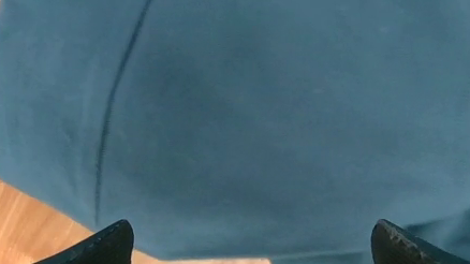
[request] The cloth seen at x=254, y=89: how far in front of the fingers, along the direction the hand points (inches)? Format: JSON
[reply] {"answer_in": 2.2}
